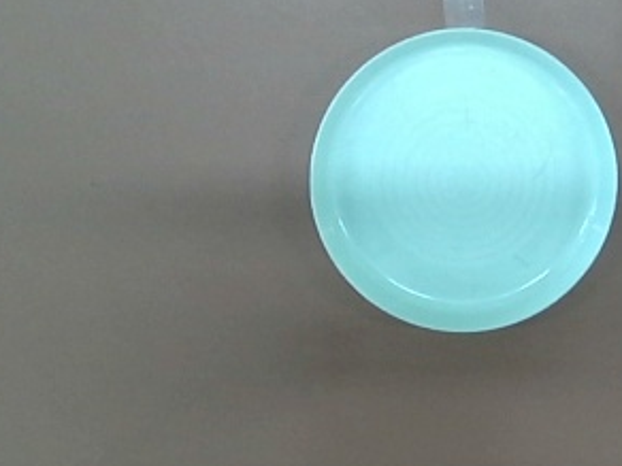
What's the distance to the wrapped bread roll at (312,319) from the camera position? I'd need a view that shows the wrapped bread roll, and this one doesn't.
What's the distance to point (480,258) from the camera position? around 51.0 cm
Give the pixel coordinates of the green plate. (465,181)
